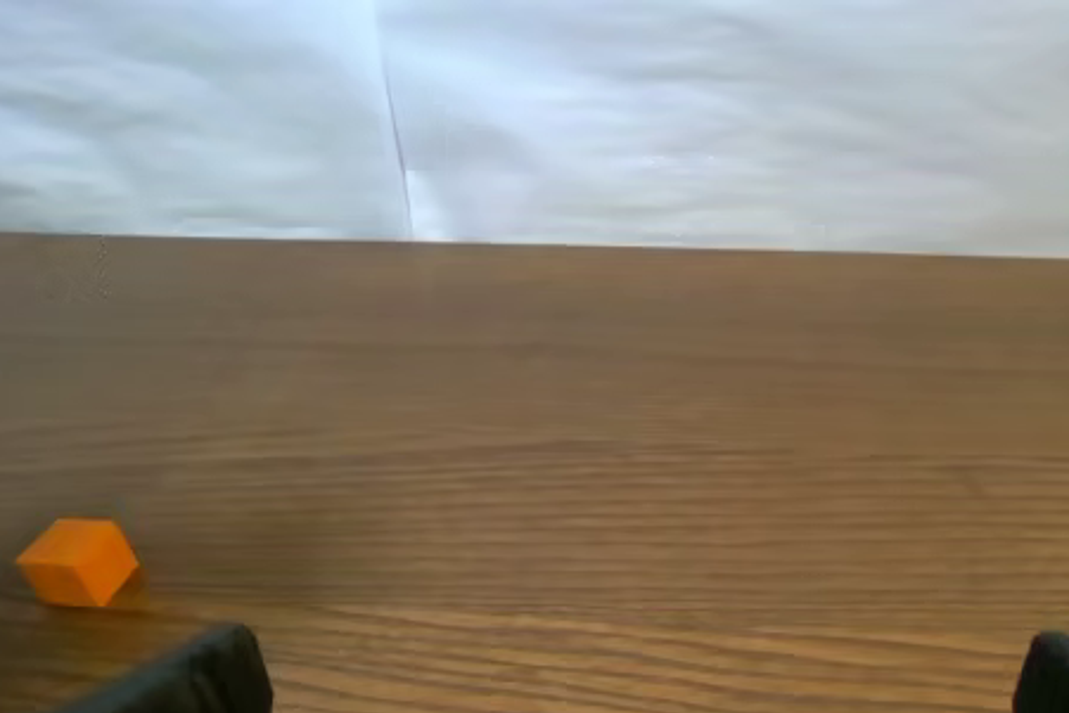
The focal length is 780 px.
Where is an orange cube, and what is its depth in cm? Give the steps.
Position in the image: (79, 562)
Edges: (44, 600), (118, 526)
Size in the image = √((118 − 44)² + (600 − 526)²) = 105 px
Actual size ≈ 4.2 cm
Distance from the camera = focal length × actual size / size in the image = 780 × 4.2 / 105 = 31.2 cm
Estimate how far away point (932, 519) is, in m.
0.363
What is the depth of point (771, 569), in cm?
33.8
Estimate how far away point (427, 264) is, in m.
0.601
